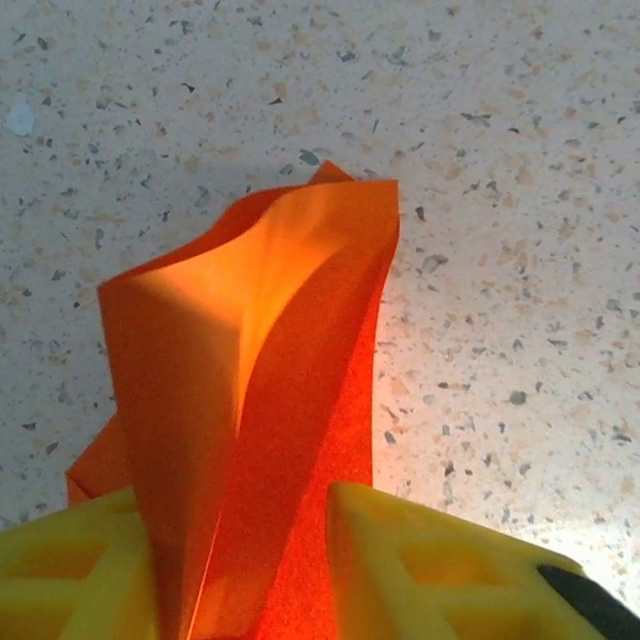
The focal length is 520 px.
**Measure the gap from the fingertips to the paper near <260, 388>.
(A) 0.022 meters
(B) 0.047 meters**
A

